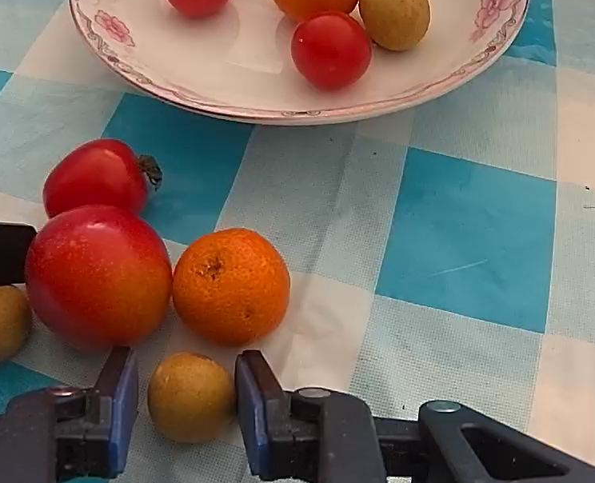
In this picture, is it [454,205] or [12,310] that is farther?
[454,205]

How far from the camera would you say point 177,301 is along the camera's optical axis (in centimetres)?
16.2

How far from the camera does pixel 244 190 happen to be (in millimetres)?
201

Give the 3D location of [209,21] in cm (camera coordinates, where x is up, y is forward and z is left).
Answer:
(8.9, 22.9, 3.4)

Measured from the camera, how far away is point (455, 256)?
0.608 ft

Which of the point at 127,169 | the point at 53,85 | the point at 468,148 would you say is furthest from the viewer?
the point at 53,85

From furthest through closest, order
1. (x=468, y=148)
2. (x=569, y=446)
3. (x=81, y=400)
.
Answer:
(x=468, y=148) → (x=569, y=446) → (x=81, y=400)

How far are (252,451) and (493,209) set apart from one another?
4.89 inches

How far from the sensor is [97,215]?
6.14 inches

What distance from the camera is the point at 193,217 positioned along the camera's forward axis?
0.196m

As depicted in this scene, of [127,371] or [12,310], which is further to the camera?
[12,310]

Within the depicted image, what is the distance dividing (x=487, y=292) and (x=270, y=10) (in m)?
0.139

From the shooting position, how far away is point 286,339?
175 mm

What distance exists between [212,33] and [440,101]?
0.093 m

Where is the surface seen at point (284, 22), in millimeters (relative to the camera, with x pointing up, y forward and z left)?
(87, 227, 3)

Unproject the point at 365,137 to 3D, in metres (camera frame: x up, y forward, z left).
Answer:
(0.036, 0.207, -0.025)

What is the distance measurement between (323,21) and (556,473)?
160 millimetres

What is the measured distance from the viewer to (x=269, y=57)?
0.718 ft

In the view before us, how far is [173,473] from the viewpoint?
0.512 ft

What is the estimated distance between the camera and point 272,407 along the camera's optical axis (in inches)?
4.19

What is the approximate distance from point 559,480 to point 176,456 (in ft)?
0.380

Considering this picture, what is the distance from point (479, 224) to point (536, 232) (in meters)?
0.020

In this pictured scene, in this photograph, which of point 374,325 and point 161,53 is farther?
point 161,53
